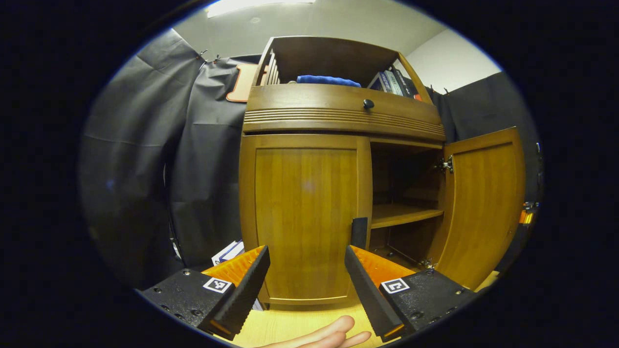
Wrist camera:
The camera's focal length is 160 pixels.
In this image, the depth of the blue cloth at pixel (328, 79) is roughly 0.338 meters.
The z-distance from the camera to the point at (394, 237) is 0.580 meters.
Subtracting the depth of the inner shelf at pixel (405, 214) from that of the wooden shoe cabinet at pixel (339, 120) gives -0.047 meters.
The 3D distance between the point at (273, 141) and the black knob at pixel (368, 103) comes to 0.226 meters.
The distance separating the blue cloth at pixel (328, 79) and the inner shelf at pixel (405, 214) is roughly 0.451 meters.
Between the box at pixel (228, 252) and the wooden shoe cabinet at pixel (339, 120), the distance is 0.460 meters.
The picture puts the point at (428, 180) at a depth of 0.400 meters.
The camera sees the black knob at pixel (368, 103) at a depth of 0.294 meters.
